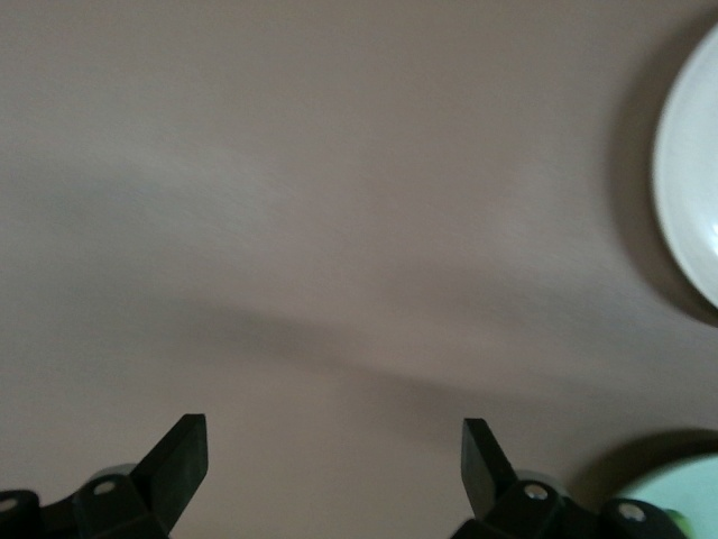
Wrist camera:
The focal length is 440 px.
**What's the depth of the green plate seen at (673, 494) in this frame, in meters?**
0.257

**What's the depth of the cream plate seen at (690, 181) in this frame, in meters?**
0.246

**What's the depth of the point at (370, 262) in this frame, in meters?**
0.265

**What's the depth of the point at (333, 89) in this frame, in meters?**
0.258

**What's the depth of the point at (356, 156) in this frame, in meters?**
0.260

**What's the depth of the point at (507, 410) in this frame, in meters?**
0.267

